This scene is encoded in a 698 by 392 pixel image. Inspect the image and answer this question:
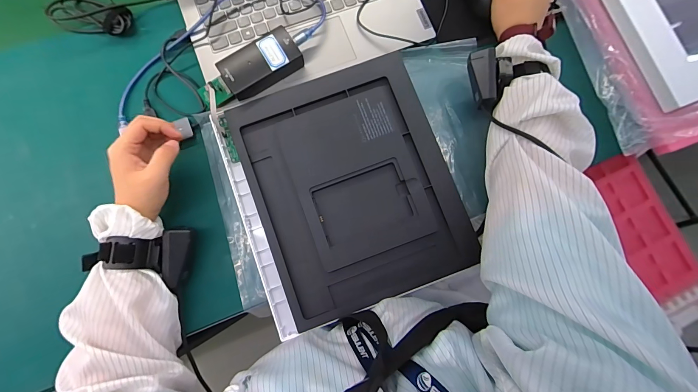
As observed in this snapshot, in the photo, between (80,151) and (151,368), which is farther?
(80,151)

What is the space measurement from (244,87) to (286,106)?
0.189ft

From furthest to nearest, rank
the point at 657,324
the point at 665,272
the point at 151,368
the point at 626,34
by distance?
1. the point at 665,272
2. the point at 626,34
3. the point at 151,368
4. the point at 657,324

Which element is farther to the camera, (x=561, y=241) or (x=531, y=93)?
(x=531, y=93)

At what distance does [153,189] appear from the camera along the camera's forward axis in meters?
0.333

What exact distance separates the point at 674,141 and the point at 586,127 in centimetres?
16.8

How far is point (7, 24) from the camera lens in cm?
43.7

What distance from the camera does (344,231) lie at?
0.394 meters

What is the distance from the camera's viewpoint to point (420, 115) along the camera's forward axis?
1.332ft

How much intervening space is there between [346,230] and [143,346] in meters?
0.259

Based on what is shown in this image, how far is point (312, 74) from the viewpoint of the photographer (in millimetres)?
422

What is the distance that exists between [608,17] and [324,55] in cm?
38.7

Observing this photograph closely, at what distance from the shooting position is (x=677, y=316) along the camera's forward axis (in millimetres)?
827

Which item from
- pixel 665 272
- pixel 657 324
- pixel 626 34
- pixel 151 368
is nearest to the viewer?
pixel 657 324

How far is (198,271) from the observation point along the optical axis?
1.296 ft

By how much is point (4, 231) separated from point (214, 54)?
14.17 inches

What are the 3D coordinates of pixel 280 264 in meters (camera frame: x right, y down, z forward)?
(-0.084, 0.084, 0.377)

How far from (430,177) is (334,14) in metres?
0.273

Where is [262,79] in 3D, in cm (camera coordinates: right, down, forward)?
(-11.2, -15.1, 39.7)

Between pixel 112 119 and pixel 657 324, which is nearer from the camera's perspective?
pixel 657 324

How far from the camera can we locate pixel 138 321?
0.334m

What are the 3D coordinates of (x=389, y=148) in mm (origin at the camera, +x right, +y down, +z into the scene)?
(53, -62, 400)

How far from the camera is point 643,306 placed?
0.217 m
